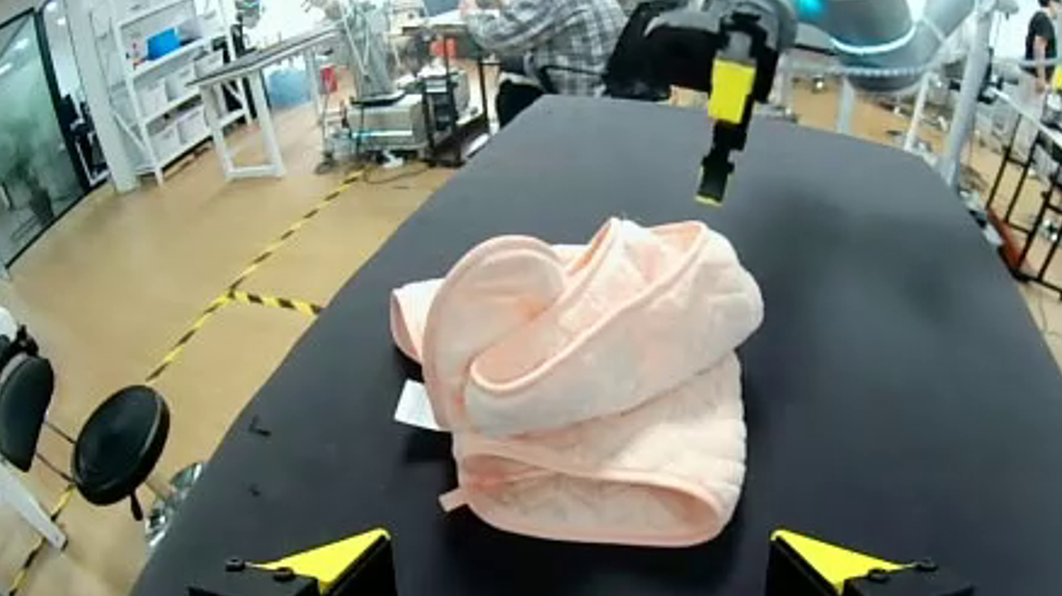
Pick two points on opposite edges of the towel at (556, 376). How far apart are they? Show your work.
Real size ~ 17.1 cm
Opposite edges: (424, 369), (741, 388)
Size in pixels = sqrt((741 - 424)**2 + (388 - 369)**2) = 318 px
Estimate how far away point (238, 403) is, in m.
1.333
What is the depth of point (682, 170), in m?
0.585
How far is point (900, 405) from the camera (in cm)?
31.8
